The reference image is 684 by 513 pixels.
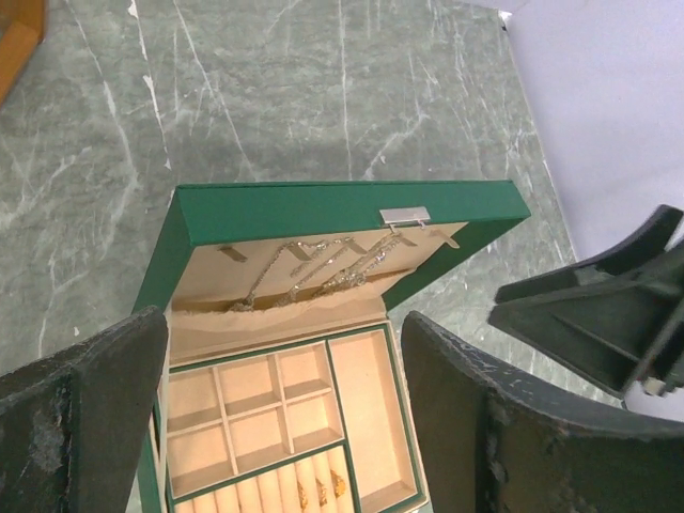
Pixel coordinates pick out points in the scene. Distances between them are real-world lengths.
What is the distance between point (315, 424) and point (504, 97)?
59.4 cm

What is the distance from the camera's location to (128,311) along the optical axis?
363 millimetres

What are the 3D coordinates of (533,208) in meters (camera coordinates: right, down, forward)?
(0.284, -0.071, 0.714)

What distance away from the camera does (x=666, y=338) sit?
24.9 centimetres

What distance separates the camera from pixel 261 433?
36.1 centimetres

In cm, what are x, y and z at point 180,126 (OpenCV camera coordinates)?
(-15.3, -12.3, 42.4)

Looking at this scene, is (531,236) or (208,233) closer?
(208,233)

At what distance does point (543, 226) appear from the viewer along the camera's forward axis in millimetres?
718

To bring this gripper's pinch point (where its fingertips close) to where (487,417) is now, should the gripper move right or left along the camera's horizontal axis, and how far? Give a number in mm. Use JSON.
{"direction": "right", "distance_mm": 44}

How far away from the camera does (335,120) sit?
0.53 meters

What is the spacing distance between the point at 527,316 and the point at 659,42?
60.4 centimetres

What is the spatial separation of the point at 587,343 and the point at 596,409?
0.22 metres

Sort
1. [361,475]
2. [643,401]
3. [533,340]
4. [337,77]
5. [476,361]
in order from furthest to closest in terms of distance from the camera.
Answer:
[643,401] → [337,77] → [361,475] → [533,340] → [476,361]

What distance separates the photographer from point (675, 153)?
67.6 cm

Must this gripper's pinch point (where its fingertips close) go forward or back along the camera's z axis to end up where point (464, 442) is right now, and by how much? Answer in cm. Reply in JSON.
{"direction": "back", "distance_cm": 5.6}

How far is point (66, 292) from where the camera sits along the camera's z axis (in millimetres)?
340

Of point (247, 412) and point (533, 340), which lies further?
point (247, 412)

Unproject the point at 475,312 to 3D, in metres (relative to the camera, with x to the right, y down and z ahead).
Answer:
(0.164, 0.070, 0.592)

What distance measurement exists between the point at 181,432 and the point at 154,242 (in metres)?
0.16

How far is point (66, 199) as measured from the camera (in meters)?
0.35

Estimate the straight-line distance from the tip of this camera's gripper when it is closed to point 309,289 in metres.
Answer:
0.19

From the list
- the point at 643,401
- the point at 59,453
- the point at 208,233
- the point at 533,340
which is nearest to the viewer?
the point at 59,453

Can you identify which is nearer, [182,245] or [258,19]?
[182,245]

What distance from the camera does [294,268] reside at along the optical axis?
0.976 ft

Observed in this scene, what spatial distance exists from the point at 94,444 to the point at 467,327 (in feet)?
1.74

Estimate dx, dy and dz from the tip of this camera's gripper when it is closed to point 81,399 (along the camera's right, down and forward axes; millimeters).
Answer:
(-31, 10, -63)

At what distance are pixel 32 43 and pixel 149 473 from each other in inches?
13.34
